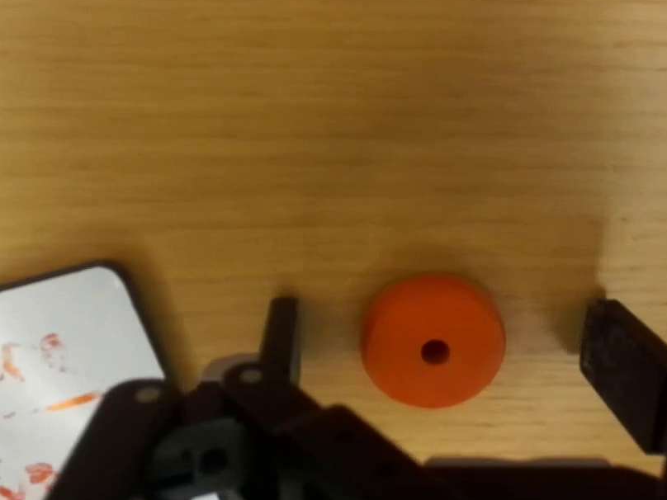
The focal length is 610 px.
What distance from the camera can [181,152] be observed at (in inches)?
5.76

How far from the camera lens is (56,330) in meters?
0.158

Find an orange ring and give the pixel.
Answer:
(408, 332)

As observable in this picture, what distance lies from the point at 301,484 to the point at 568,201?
100mm

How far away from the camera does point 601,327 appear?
0.499ft

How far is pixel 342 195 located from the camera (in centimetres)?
15.1

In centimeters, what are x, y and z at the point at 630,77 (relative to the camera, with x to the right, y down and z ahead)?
(7.0, -4.1, 14.3)

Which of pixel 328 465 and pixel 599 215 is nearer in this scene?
pixel 328 465

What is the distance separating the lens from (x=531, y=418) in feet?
0.583

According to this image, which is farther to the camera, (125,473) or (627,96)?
(627,96)

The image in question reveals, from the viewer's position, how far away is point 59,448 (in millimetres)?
172

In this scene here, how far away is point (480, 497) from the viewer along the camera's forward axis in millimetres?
89

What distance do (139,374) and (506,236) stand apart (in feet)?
0.341

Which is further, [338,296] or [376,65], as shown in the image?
[338,296]

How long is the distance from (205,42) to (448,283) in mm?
82

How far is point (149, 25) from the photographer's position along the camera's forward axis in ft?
0.446

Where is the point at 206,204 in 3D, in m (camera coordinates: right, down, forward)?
(-0.032, -0.011, 0.151)
